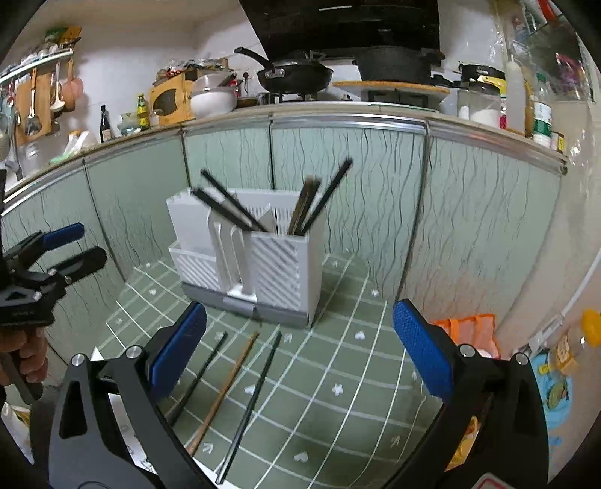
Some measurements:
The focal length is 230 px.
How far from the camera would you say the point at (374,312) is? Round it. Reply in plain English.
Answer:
The point at (374,312) is at a depth of 36 cm.
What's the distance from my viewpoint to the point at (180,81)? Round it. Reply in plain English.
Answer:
Seen from the camera, the point at (180,81) lies at a depth of 88 cm.
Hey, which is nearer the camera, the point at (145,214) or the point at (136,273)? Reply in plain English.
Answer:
Depth-wise, of the point at (145,214) and the point at (136,273), the nearer is the point at (136,273).
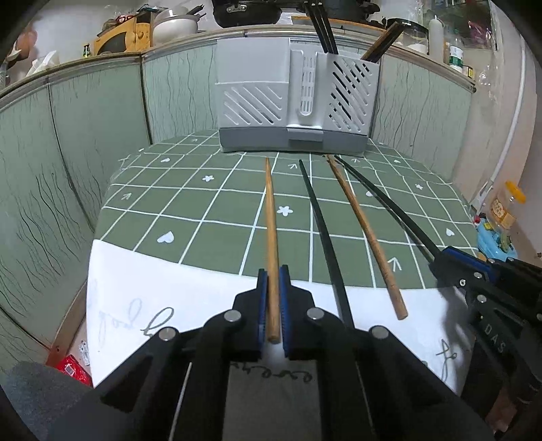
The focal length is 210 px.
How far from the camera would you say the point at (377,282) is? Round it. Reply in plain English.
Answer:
The point at (377,282) is at a depth of 14 cm.
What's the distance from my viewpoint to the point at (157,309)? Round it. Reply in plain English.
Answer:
Seen from the camera, the point at (157,309) lies at a depth of 11 cm.
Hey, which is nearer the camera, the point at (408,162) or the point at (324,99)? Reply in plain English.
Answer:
Depth-wise, of the point at (408,162) and the point at (324,99), the nearer is the point at (324,99).
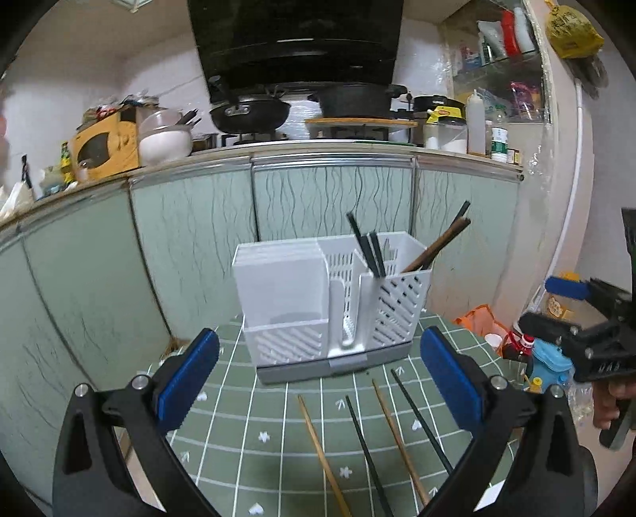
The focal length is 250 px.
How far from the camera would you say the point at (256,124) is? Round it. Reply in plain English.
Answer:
The point at (256,124) is at a depth of 77 cm.
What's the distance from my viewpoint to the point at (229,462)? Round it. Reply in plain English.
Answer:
Seen from the camera, the point at (229,462) lies at a depth of 20 cm.
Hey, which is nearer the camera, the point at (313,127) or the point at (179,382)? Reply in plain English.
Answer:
Depth-wise, of the point at (313,127) and the point at (179,382), the nearer is the point at (179,382).
